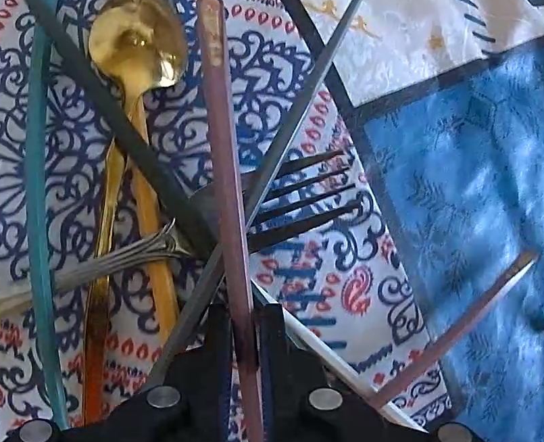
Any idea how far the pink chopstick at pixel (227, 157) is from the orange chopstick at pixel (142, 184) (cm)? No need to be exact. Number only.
4
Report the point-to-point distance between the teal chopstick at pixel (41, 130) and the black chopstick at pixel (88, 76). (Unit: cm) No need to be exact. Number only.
2
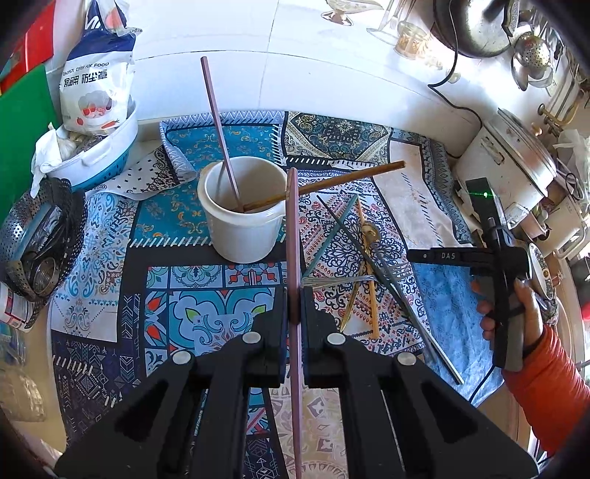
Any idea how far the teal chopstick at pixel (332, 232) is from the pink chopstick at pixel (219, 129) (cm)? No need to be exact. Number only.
20
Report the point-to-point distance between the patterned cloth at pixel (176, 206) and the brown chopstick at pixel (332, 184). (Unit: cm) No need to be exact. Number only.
23
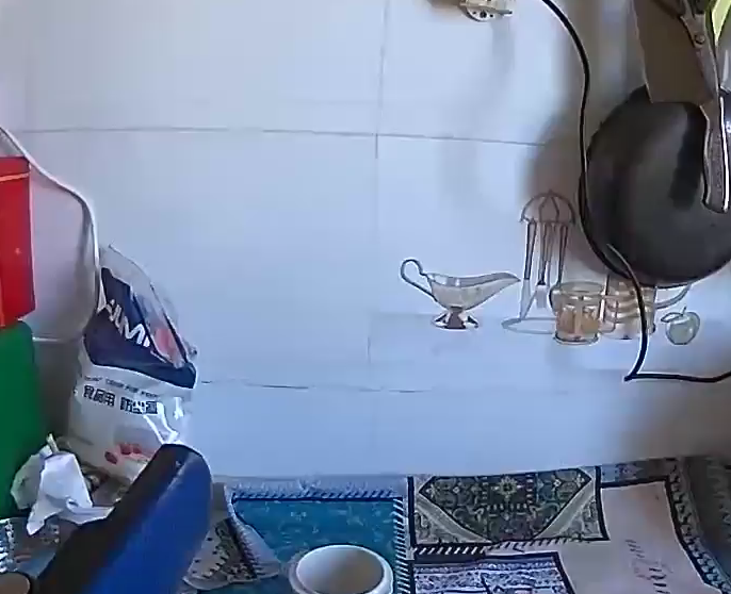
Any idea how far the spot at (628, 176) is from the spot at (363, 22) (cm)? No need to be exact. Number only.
33
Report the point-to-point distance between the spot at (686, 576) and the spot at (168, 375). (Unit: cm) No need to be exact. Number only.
62
